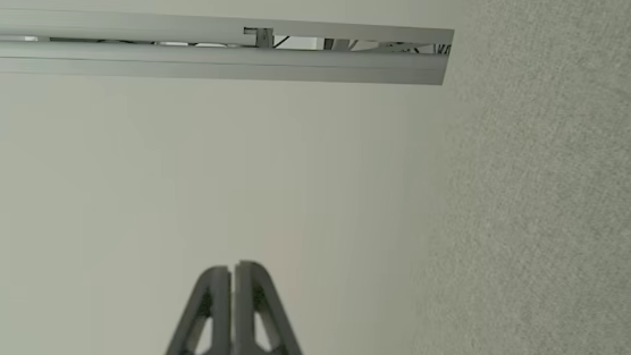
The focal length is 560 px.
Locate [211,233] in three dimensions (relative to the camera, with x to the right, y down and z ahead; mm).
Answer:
(-150, 80, 791)

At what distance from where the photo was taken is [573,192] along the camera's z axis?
24.1 centimetres

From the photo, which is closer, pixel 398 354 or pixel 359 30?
pixel 398 354

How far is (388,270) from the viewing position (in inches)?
33.12

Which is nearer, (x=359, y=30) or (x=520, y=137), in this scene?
(x=520, y=137)

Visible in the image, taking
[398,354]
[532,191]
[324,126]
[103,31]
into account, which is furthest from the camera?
[324,126]

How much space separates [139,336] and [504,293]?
70.3 cm

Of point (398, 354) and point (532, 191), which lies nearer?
point (532, 191)

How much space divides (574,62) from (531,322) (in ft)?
0.367

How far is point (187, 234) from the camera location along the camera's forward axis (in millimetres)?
786

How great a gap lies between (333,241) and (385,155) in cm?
14.4

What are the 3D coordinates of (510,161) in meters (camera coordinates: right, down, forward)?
(0.095, -0.007, 0.298)

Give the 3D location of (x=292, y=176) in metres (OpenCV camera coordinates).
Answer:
(-0.033, -0.001, 0.770)

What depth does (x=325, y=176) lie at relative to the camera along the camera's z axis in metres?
0.775

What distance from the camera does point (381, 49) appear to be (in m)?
0.728

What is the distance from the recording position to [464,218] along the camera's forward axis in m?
0.346

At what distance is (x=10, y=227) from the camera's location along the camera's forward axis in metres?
0.743

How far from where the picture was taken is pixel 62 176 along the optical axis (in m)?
0.727

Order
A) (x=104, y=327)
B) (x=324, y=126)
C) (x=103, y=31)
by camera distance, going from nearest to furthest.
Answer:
1. (x=103, y=31)
2. (x=324, y=126)
3. (x=104, y=327)

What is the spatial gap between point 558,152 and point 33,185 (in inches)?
26.70

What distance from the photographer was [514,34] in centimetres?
30.9

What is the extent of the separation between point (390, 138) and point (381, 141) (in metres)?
0.012

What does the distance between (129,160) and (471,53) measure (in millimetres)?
499
